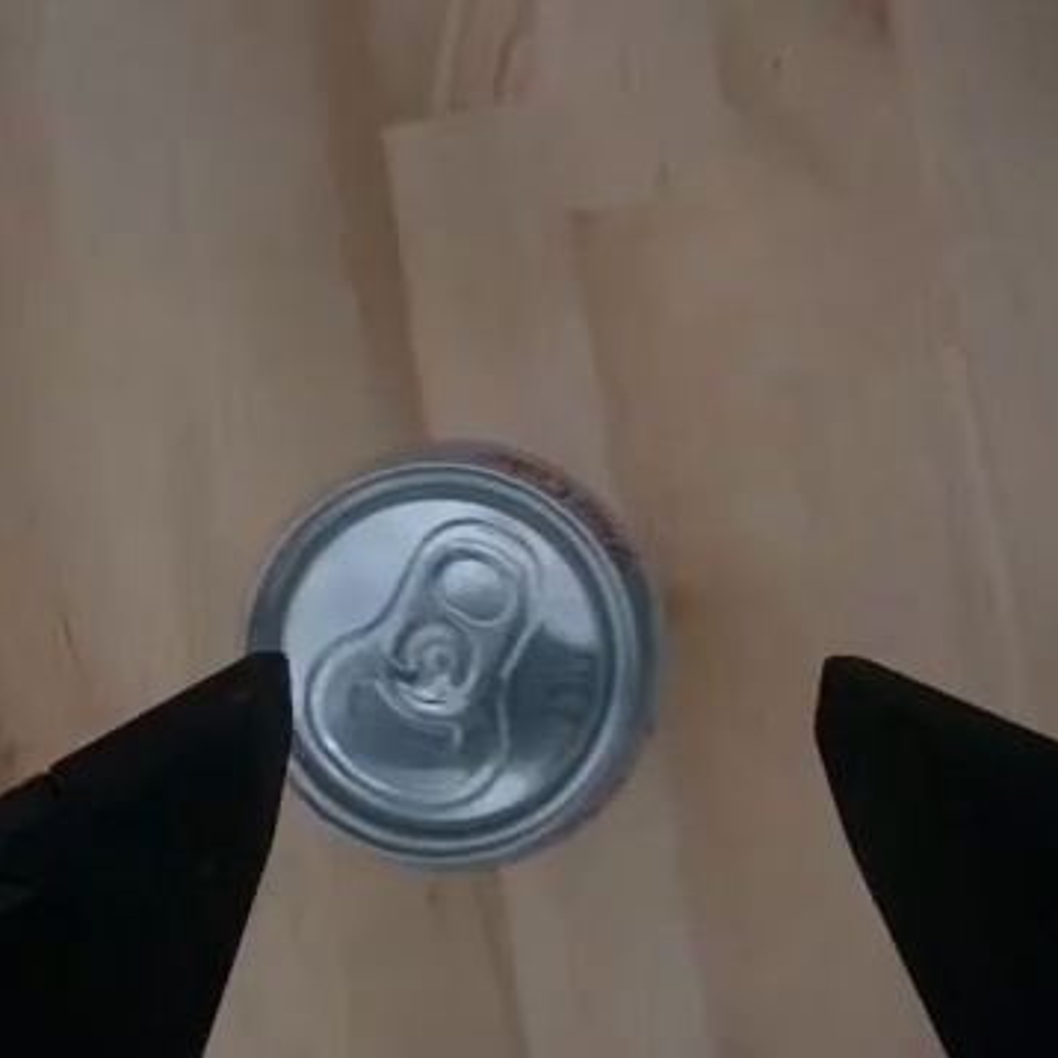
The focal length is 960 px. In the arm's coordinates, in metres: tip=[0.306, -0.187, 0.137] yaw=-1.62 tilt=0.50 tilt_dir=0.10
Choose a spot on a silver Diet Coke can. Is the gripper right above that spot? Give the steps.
Silver Diet Coke can: pixel (456, 654)
Going straight down, the gripper lands at: (563, 700)
Gap right in the picture ≈ -0.014 m
Gap up in the picture ≈ 0.005 m
Picture right, in the arm's axes = (cos(yaw), sin(yaw)) = (cos(-1.62), sin(-1.62)) = (-0.049, -0.999)
Picture up, in the arm's axes = (-sin(yaw), cos(yaw)) = (0.999, -0.049)
Move = gap right * picture right + gap up * picture up = -0.014 * (-0.049, -0.999) + 0.005 * (0.999, -0.049) = (0.006, 0.014) m
New position = tip + move = (0.306, -0.187) + (0.006, 0.014) = (0.312, -0.173) m
Distance to move = sqrt(0.006^2 + 0.014^2) = 0.015 m
Lined up (within 0.02 m)? 0.015 < 0.02, so yes
